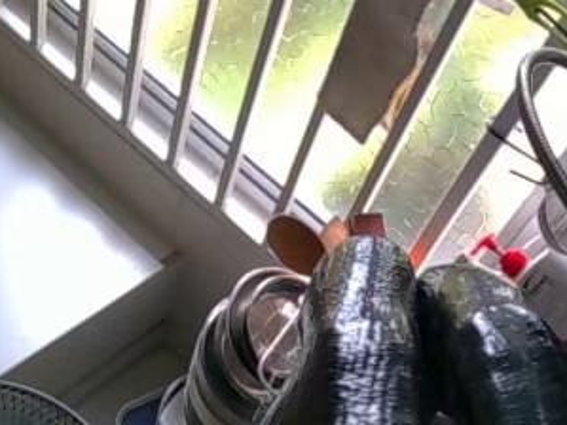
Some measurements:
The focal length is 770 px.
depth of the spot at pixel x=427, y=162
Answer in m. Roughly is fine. 1.00 meters
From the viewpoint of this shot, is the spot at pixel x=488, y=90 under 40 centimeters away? nope
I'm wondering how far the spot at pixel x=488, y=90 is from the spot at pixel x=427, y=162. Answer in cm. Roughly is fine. 14 centimeters
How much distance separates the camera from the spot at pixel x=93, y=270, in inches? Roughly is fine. 50 inches
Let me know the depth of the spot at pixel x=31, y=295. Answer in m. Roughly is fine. 1.22 meters
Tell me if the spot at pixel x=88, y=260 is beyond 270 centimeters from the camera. nope
